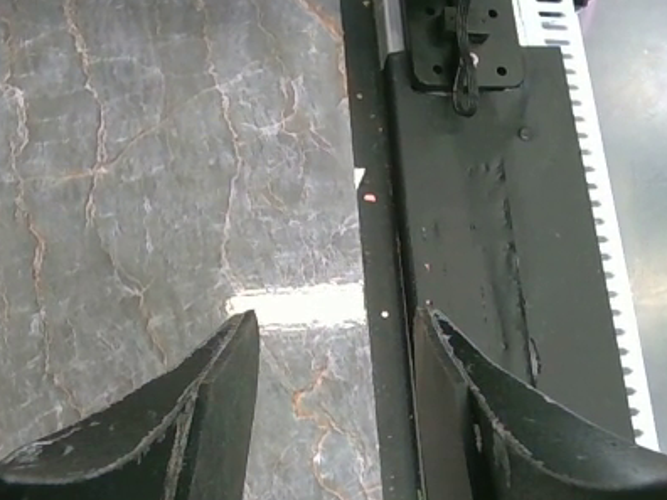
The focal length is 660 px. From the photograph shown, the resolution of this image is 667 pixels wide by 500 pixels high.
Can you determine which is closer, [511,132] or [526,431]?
[526,431]

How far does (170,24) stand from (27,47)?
0.08 metres

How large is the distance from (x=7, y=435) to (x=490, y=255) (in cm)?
26.1

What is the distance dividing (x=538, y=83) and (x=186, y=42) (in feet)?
0.69

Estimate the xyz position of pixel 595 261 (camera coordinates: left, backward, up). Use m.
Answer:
(-0.150, -0.375, -0.007)

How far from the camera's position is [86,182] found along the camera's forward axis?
0.35 meters

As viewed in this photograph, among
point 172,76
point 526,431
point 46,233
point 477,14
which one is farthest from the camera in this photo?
point 477,14

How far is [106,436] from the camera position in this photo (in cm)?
8.1

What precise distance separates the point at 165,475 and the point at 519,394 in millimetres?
51

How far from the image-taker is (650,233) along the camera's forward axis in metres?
0.39

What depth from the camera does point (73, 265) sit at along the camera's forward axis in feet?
1.09

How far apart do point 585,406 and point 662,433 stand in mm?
48

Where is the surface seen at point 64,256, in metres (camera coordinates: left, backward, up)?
(0.135, -0.334, -0.003)

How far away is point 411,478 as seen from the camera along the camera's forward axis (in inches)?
13.10

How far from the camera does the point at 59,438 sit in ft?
0.27

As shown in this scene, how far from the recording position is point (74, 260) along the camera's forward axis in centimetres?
33.4

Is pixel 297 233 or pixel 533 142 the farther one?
pixel 533 142

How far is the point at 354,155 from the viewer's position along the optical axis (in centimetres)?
38.6

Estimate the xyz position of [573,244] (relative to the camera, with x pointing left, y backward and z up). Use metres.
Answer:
(-0.137, -0.376, 0.003)

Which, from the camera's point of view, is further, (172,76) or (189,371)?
(172,76)

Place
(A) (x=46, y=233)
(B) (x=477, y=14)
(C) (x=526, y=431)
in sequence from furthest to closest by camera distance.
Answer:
(B) (x=477, y=14) > (A) (x=46, y=233) > (C) (x=526, y=431)

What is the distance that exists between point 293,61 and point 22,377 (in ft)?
0.73

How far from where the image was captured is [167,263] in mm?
341
